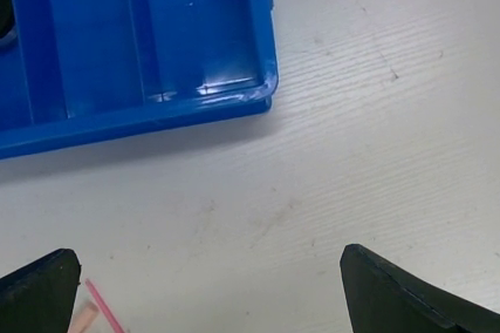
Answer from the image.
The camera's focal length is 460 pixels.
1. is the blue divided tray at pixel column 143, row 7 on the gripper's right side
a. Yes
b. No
b.
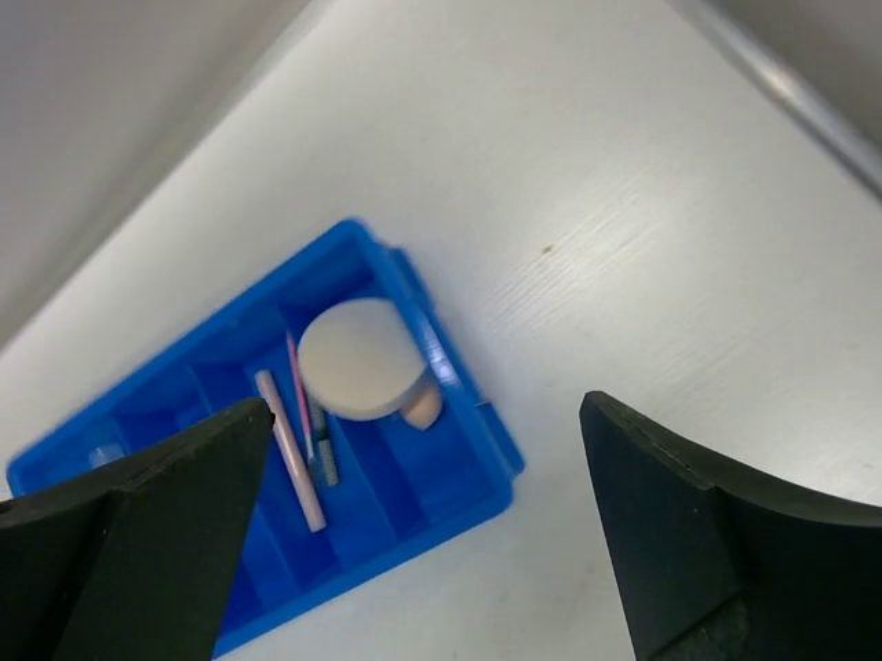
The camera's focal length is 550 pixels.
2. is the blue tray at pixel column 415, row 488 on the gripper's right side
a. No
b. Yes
a.
